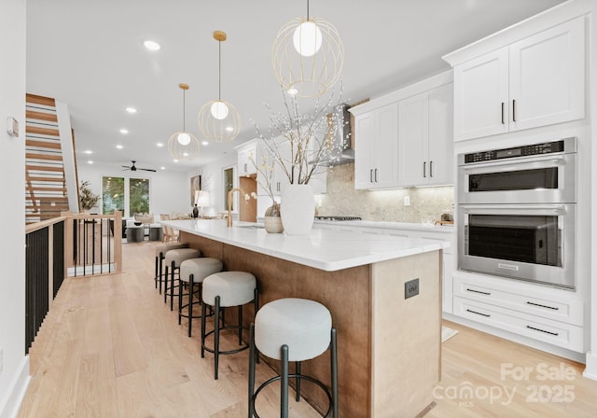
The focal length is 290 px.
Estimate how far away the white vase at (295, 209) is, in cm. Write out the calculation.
Endpoints: (297, 184), (297, 235)
True size: about 33.6 cm
Size in the image = 235 - 184 = 51 px
Depth = focal length * true size / size in the image = 290 * 33.6 / 51 = 191.1 cm
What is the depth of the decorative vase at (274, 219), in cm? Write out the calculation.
Endpoints: (274, 201), (278, 233)
True size: about 24.4 cm
Size in the image = sqrt((278 - 274)^2 + (233 - 201)^2) = 32 px
Depth = focal length * true size / size in the image = 290 * 24.4 / 32 = 221.1 cm
